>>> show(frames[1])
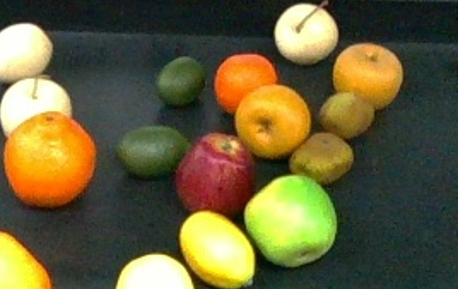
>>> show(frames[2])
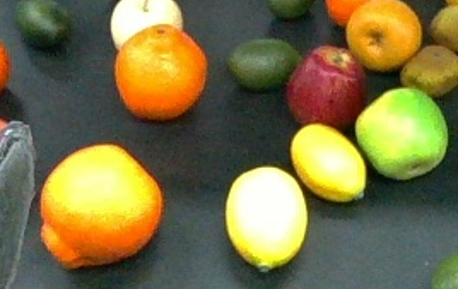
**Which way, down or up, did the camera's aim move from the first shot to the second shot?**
Down.

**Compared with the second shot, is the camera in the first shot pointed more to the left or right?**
Right.

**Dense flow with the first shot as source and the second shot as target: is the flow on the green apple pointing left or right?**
Right.

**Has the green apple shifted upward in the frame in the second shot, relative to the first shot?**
Yes.

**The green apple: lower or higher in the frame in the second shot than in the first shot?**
Higher.

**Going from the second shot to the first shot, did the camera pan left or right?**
Right.

